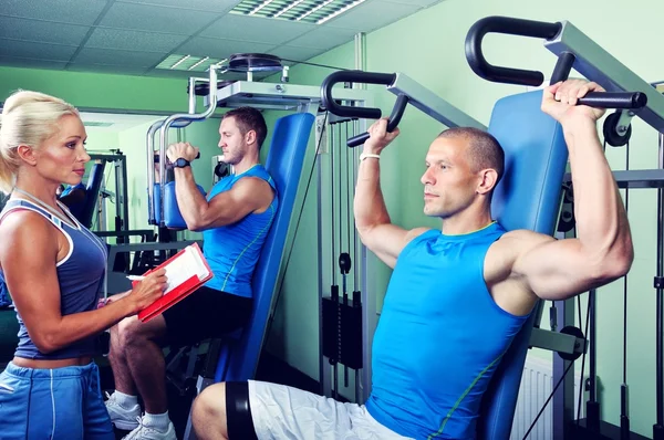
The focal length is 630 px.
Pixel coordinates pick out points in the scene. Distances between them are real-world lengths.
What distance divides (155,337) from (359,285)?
1568 millimetres

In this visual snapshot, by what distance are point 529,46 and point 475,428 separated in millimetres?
1567

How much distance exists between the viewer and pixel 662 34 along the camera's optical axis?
1954mm

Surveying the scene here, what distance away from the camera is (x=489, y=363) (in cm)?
142

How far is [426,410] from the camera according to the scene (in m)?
1.44

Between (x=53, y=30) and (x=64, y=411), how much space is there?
8.91 ft

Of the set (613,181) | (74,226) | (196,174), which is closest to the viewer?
(613,181)

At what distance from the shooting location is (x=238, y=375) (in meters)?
2.38

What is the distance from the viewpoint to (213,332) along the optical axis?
7.67ft

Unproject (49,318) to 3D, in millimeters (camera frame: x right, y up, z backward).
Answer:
(-566, -198, -1269)

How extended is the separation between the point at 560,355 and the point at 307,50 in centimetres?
278

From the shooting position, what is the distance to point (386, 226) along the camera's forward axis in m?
1.87

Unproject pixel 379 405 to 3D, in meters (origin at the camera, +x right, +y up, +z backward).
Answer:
(0.11, -0.45, -1.54)

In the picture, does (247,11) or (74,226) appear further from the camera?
(247,11)

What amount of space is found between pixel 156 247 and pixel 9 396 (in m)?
2.34

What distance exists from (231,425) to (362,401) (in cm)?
145

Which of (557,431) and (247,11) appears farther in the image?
(247,11)

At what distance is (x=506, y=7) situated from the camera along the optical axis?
2.52 m

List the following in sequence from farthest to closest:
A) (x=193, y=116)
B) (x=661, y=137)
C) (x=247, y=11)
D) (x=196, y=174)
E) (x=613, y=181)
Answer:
(x=196, y=174), (x=247, y=11), (x=193, y=116), (x=661, y=137), (x=613, y=181)

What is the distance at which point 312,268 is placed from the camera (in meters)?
4.12

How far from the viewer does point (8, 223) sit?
1265mm

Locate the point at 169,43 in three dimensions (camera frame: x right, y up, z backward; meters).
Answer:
(-0.95, 1.04, -3.72)
